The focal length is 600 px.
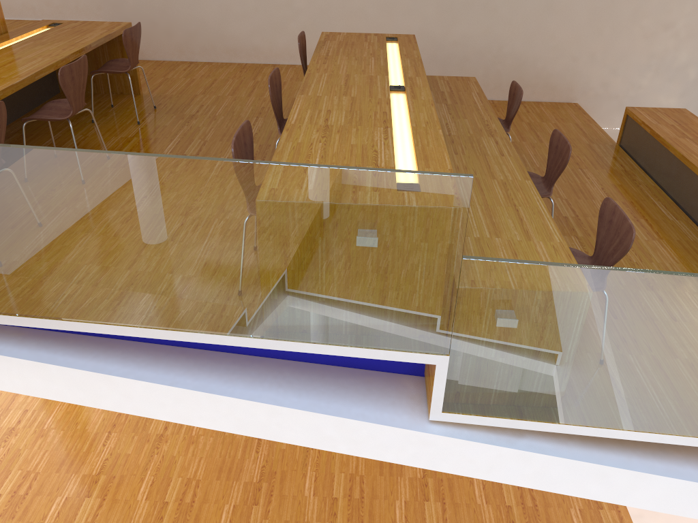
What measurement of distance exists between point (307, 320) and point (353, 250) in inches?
15.1

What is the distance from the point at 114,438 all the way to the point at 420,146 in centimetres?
437

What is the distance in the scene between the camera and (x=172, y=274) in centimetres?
237

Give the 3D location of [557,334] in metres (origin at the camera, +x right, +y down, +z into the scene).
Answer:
(0.80, 0.28, 2.30)

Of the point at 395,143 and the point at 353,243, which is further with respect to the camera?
the point at 395,143

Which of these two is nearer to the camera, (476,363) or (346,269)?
(346,269)

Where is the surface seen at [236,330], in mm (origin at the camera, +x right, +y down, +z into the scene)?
(-459, 283, 2477)

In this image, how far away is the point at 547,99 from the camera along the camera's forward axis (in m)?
6.56

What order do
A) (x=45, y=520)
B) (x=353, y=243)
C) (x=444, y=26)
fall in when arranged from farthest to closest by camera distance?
(x=444, y=26) > (x=45, y=520) > (x=353, y=243)

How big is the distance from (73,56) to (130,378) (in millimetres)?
2613

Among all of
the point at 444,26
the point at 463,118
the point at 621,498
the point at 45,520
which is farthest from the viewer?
the point at 444,26

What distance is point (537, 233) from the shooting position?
270 cm

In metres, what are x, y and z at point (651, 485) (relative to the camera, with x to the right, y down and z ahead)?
(1.29, 0.95, 2.57)

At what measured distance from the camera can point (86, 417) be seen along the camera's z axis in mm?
5818

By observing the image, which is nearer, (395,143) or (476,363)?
(476,363)

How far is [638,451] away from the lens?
263 centimetres

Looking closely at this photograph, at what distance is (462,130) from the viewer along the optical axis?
12.7 feet

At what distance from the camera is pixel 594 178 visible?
478 centimetres

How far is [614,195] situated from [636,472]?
8.32ft

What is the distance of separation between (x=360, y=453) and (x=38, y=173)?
1738mm

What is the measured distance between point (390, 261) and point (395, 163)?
0.53m

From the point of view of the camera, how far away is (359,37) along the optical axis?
15.6ft

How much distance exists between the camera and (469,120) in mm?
4050
